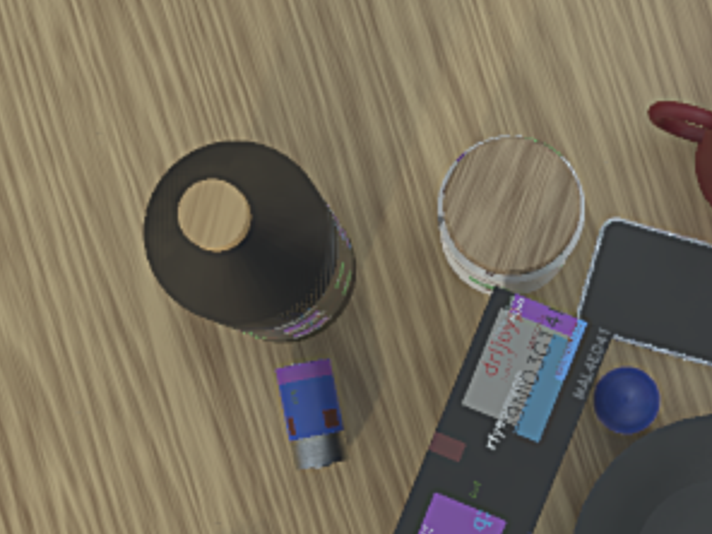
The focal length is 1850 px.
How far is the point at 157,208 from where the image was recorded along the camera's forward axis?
2.873ft

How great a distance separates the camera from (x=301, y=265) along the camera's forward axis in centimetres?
87.2

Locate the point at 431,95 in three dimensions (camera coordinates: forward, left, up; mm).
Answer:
(1123, -46, 104)

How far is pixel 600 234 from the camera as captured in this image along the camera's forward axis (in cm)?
110.2

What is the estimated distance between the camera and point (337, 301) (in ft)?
3.45

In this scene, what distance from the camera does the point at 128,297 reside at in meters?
1.12

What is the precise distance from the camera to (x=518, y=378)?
31.42 inches

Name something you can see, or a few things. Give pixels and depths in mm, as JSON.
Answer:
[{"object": "bottle", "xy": [248, 244], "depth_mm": 835}, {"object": "jar", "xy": [511, 215], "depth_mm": 971}]

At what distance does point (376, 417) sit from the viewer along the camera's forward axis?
1109 millimetres

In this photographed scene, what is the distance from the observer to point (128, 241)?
112.6 centimetres
